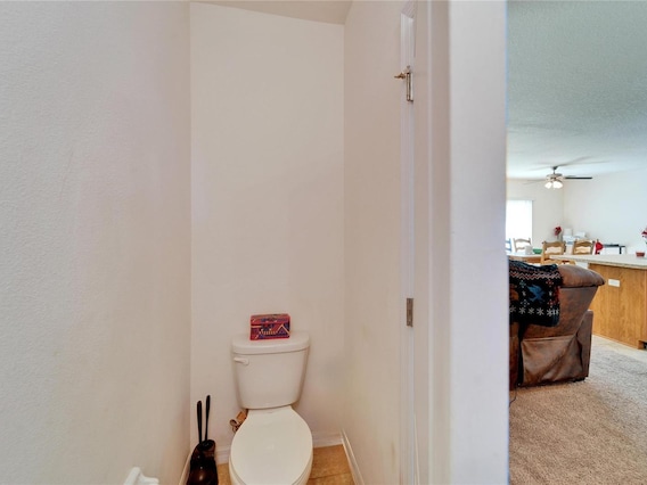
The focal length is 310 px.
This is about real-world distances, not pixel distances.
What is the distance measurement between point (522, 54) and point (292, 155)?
1.69m

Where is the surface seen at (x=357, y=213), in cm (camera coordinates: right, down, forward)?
(18, -15, 160)

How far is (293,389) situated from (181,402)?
55 cm

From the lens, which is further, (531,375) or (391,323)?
(531,375)

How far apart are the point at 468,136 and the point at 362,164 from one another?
830 mm

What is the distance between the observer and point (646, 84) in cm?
235

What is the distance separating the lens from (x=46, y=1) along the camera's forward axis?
2.03ft

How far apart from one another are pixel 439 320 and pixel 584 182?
8.36m

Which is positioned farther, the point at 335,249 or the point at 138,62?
the point at 335,249

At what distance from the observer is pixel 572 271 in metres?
2.30

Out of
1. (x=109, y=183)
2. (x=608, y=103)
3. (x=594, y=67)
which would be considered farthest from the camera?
(x=608, y=103)

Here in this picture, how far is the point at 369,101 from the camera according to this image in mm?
1389

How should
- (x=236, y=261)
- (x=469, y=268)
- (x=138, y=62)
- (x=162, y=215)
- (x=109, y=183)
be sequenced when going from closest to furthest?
(x=469, y=268) < (x=109, y=183) < (x=138, y=62) < (x=162, y=215) < (x=236, y=261)

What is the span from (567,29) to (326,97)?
1.46 m

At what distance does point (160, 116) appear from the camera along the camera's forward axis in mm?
1234

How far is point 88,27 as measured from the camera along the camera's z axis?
2.46 ft

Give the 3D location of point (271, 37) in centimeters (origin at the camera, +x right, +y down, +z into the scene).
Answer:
(-30, -122, 184)

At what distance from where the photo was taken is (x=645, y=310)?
312 cm

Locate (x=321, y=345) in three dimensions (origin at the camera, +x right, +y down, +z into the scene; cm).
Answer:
(-1, 63, 187)

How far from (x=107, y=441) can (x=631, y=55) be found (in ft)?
10.9

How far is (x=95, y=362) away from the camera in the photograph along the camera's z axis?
76 centimetres

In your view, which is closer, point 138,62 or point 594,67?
point 138,62

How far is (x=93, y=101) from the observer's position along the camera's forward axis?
30.3 inches
